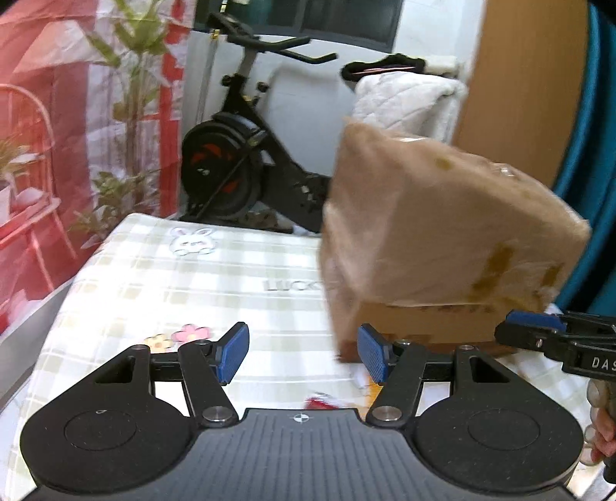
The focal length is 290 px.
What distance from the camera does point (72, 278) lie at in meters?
0.666

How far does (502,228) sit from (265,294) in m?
0.274

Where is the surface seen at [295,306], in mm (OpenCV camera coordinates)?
(-15, 55, 345)

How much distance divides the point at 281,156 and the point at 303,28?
80.9cm

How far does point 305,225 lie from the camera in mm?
1215

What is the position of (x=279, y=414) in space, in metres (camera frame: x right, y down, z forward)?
(-0.007, 0.036, 0.061)

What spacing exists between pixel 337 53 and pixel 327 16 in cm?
32.2

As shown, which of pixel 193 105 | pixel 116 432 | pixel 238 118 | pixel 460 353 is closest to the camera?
pixel 116 432

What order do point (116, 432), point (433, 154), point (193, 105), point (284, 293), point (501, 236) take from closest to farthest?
point (116, 432), point (433, 154), point (501, 236), point (284, 293), point (193, 105)

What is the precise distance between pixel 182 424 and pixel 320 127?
1395 mm

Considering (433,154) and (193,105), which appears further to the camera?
(193,105)

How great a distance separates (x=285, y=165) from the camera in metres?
1.125

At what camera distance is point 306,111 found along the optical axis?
4.113ft

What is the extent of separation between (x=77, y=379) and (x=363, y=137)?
364mm

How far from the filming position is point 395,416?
5.8 centimetres

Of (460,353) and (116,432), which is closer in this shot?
(116,432)

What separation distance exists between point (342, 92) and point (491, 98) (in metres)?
0.797

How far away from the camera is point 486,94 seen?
50.8cm

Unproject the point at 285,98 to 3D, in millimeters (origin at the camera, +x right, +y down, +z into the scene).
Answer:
(-108, -805, 1253)

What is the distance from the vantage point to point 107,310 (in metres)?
0.277

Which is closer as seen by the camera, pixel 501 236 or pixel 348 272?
pixel 501 236

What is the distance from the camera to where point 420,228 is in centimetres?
19.8

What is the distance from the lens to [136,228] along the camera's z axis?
1.362 ft
